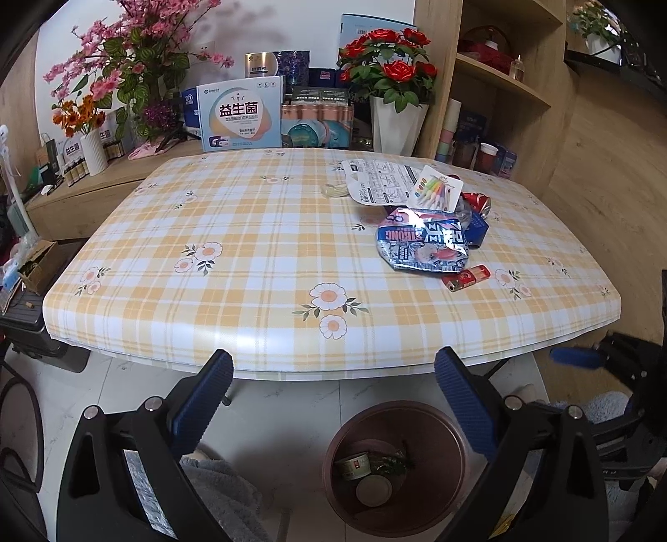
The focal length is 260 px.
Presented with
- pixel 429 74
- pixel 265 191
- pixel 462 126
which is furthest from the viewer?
pixel 462 126

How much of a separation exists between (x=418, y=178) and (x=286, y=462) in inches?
27.14

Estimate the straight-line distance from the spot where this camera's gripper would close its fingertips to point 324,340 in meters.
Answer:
0.12

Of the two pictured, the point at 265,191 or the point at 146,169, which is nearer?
the point at 265,191

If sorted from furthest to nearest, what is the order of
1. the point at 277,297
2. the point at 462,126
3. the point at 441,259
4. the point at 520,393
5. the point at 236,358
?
the point at 462,126, the point at 520,393, the point at 441,259, the point at 277,297, the point at 236,358

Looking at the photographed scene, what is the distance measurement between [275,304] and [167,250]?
0.19m

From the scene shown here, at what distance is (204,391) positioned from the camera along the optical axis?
0.08 metres

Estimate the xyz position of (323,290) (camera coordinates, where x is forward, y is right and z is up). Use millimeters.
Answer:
(282, -9, -15)

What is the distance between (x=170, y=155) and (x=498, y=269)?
99.9 centimetres

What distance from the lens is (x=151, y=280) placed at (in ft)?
0.88

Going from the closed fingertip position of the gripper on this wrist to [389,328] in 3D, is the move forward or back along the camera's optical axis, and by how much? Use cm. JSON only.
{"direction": "forward", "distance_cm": 12.3}

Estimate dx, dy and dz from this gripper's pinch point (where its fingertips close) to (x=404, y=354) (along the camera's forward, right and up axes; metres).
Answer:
(0.113, 0.073, -0.043)

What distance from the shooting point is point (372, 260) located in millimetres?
324

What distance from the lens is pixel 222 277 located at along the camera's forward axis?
0.933 feet

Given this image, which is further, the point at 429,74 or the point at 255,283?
the point at 429,74

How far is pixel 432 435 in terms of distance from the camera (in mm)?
428

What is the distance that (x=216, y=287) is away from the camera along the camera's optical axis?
10.73 inches

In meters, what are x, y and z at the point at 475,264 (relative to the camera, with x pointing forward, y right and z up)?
(0.340, 0.213, 0.019)

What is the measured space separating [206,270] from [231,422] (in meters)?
0.51

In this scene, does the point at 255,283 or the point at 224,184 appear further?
the point at 224,184

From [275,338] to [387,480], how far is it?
0.54m

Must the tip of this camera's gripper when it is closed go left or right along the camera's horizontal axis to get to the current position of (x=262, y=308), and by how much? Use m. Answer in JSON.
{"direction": "left", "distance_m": 0.071}

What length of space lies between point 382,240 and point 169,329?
27.1 cm

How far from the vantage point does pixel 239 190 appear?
0.44m

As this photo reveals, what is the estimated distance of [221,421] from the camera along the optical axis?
0.57 metres

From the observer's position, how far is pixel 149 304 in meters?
0.24

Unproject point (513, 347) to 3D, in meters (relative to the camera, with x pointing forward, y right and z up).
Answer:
(0.256, 0.229, -0.089)
